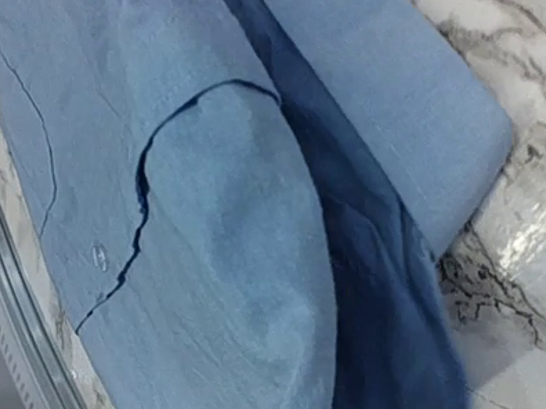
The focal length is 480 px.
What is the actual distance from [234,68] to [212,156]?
2.3 cm

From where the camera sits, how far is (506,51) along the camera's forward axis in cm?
14.4

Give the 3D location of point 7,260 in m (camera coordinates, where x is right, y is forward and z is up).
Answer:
(-0.241, 0.385, -0.050)

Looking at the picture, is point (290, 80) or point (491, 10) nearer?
point (491, 10)

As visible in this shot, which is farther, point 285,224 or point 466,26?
point 466,26

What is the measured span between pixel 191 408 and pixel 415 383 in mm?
95

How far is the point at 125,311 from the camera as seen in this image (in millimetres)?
212

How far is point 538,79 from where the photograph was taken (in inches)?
5.43

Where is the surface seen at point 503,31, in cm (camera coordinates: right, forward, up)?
(8.0, 14.4, 6.0)

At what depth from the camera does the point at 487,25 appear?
0.483ft

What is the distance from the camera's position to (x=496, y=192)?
0.487ft

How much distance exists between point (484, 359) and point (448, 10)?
125 millimetres

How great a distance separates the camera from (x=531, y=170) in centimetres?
14.1

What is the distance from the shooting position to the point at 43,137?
218 millimetres

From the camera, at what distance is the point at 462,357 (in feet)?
0.510

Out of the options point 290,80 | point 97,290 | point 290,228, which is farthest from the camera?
point 97,290

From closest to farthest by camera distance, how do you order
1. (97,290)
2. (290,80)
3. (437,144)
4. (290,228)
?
(290,228) < (437,144) < (290,80) < (97,290)

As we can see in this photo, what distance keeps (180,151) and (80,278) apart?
0.157 m

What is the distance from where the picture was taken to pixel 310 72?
0.554 ft

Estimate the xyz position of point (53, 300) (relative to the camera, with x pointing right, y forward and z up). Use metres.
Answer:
(-0.167, 0.330, -0.072)

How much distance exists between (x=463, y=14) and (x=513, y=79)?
0.098 feet

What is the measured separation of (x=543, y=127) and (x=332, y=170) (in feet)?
0.242

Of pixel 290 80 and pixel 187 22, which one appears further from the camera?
pixel 290 80
